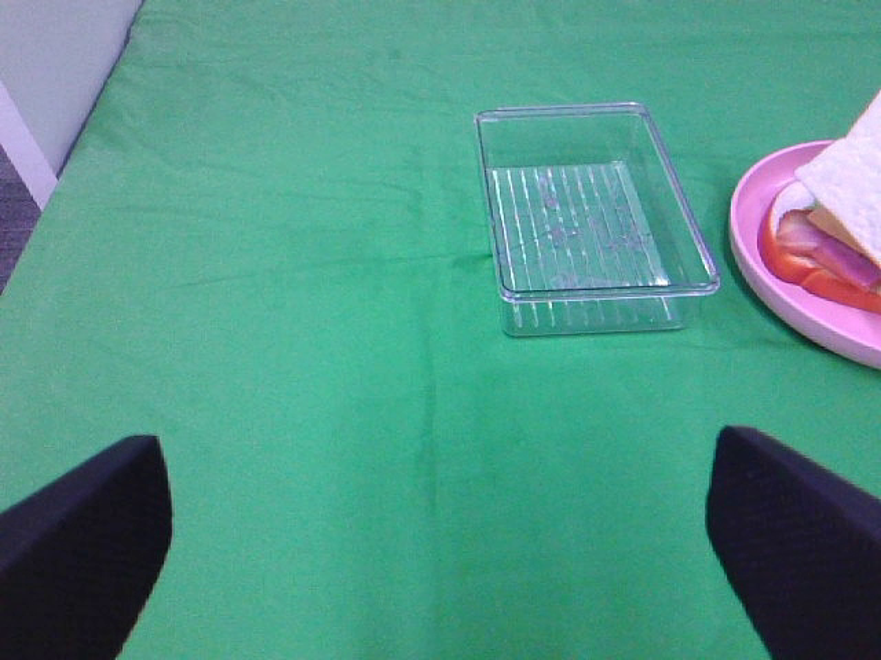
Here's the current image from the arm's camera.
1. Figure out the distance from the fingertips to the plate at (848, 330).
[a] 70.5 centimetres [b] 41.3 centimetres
[b]
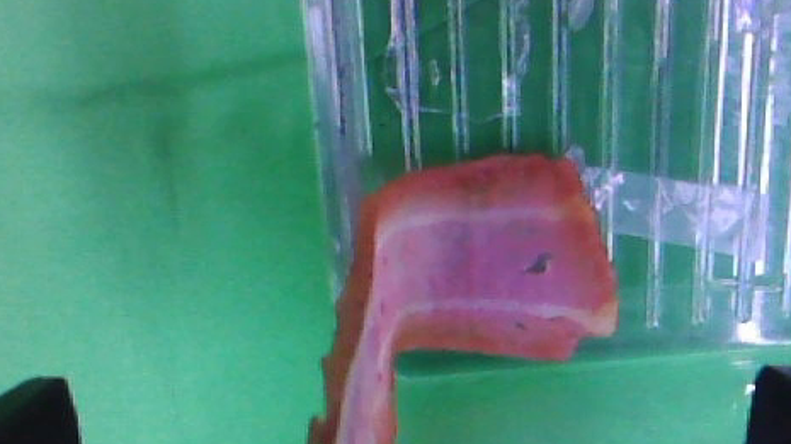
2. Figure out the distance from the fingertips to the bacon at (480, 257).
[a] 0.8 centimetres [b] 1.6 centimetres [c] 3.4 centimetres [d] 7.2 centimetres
[d]
